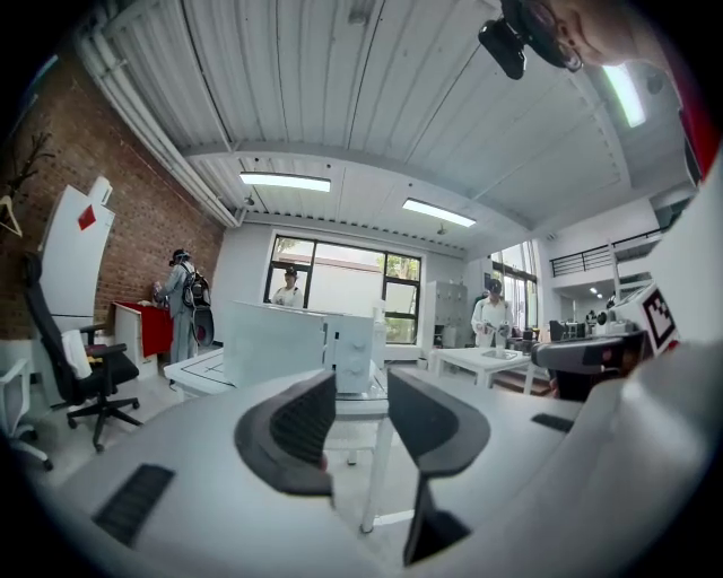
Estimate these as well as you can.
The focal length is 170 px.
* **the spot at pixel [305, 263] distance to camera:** 349.4 cm
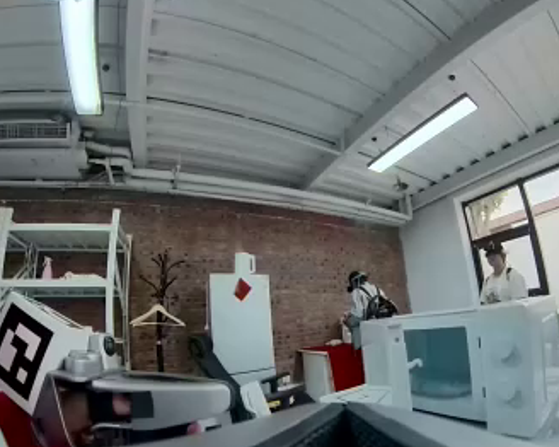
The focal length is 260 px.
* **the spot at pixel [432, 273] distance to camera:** 324.6 cm
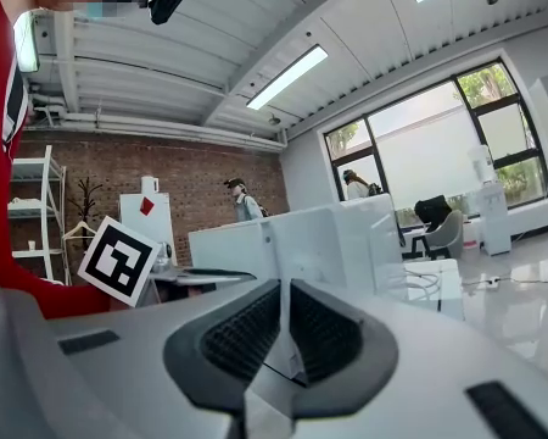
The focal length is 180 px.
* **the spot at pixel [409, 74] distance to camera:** 177.7 cm
